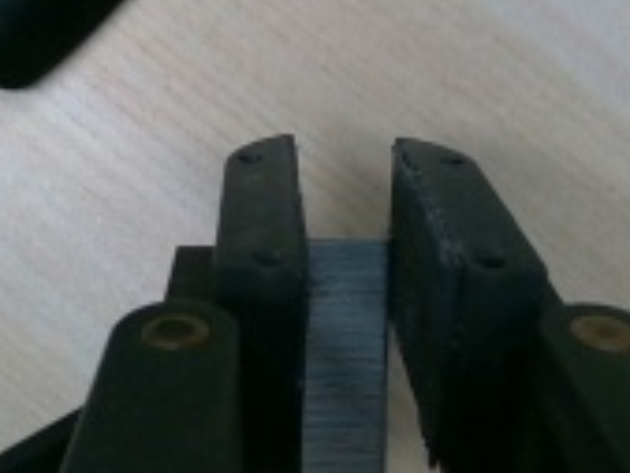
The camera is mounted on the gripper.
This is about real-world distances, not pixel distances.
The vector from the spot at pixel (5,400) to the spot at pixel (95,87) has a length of 5.1 cm.
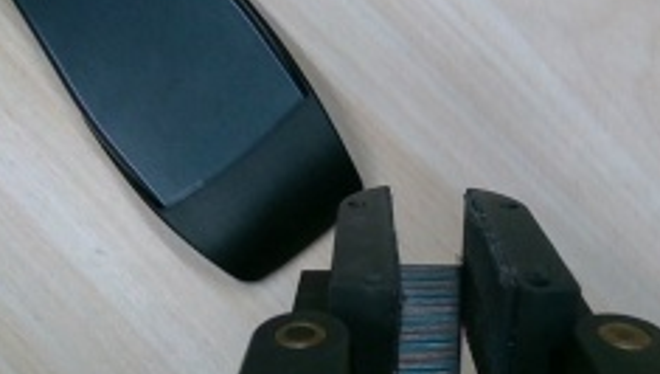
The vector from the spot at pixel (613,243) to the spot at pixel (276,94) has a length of 9.0 cm.
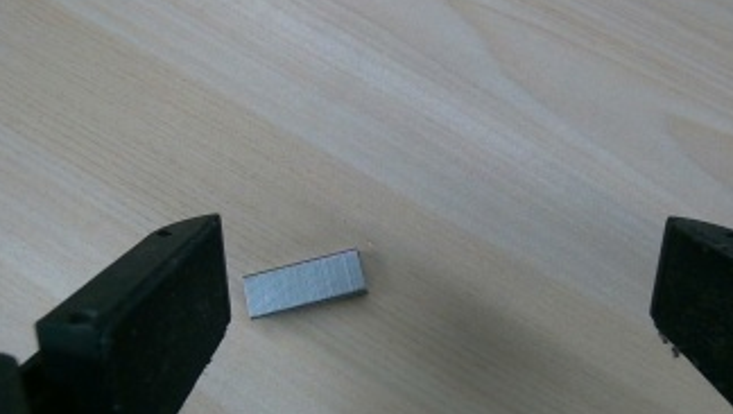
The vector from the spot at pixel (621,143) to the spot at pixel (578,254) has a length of 3.9 cm.
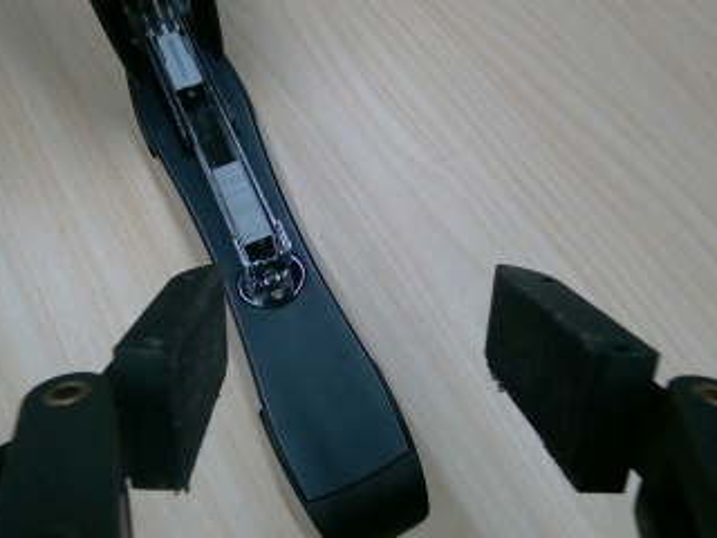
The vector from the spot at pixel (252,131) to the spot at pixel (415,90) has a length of 8.9 cm.
